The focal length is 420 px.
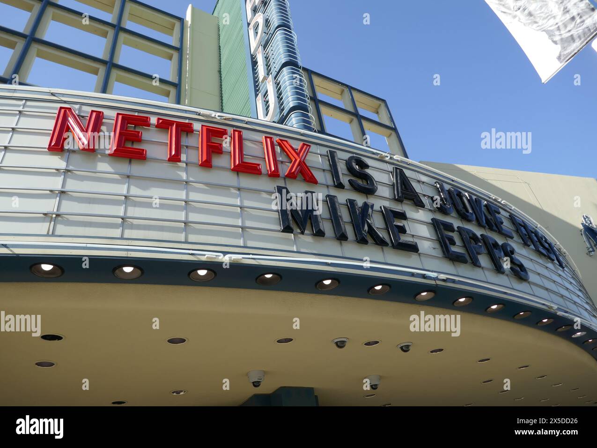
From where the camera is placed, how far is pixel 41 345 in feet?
22.3

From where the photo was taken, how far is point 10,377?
308 inches

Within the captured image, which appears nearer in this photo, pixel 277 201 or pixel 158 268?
pixel 158 268

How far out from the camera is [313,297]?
272 inches

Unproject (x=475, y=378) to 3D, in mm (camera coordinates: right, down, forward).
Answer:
(4632, 4036, 11011)

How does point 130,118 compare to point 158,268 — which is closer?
point 158,268

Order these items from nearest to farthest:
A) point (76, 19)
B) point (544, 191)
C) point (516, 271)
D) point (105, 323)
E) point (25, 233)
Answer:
point (25, 233) → point (105, 323) → point (516, 271) → point (76, 19) → point (544, 191)

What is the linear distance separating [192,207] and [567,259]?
1266 cm

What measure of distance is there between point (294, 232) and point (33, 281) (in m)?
3.68

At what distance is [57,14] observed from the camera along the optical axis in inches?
583

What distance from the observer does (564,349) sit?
10362 millimetres

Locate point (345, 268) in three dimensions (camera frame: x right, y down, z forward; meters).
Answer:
(0.72, 0.68, 6.43)

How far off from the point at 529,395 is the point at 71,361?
13.0 m

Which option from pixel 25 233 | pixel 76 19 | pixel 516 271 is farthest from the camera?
pixel 76 19

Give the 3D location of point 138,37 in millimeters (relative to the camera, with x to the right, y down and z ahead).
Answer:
(-6283, -7305, 16460)

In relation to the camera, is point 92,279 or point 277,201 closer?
point 92,279

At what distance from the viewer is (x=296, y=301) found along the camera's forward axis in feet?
22.3

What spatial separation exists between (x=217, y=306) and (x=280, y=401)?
4287 mm

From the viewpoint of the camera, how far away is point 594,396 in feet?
46.0

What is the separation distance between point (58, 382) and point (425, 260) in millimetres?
7468

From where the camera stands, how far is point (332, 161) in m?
8.06

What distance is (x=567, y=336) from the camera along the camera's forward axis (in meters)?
10.3
